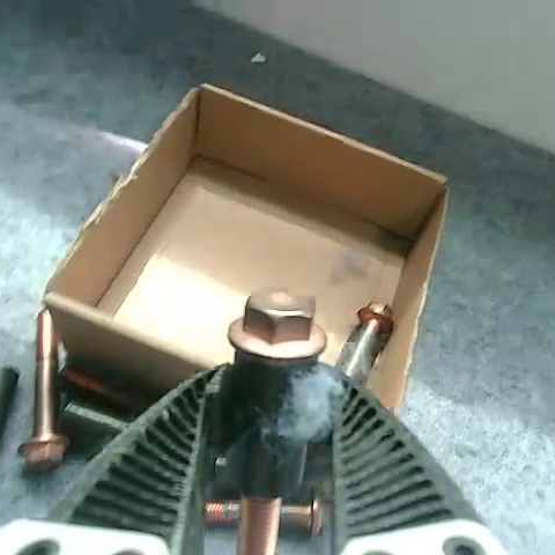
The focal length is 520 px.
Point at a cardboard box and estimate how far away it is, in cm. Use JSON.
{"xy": [245, 199], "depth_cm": 32.4}
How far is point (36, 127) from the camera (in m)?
0.327
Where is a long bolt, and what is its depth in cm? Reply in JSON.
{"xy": [359, 355], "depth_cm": 26.3}
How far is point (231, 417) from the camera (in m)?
0.109
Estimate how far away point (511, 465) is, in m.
0.266
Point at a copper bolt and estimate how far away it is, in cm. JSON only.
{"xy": [260, 513], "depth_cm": 11.6}
